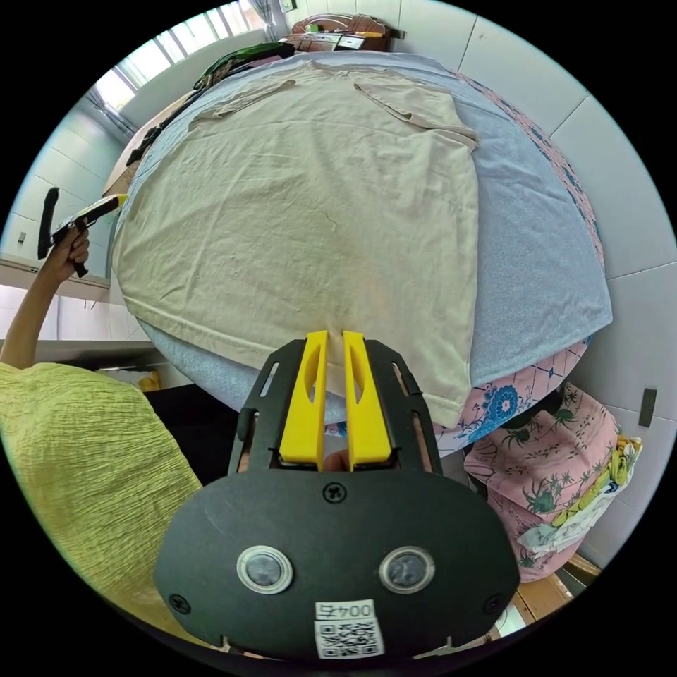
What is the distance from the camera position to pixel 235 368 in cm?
23.8

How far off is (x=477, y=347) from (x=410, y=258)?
147mm

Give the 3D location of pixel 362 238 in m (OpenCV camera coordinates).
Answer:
(0.029, -0.131, 0.224)

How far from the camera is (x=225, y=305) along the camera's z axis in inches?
9.27

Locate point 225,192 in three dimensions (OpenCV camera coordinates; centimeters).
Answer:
(-18.7, -24.8, 23.5)

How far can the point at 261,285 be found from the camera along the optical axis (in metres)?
0.232

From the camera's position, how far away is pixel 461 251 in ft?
0.716

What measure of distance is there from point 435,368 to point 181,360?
0.359 meters

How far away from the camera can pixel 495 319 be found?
0.741 feet

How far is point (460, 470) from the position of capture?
4.047ft

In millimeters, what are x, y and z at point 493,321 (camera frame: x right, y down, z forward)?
(218, -32, 226)

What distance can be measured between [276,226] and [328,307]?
135 mm

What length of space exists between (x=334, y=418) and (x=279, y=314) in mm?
143

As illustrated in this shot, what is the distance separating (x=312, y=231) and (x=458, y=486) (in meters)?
0.272

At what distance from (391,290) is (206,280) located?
0.834 feet

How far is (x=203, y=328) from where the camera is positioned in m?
0.237

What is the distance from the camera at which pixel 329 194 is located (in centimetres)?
22.5

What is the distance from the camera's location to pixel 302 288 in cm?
23.0
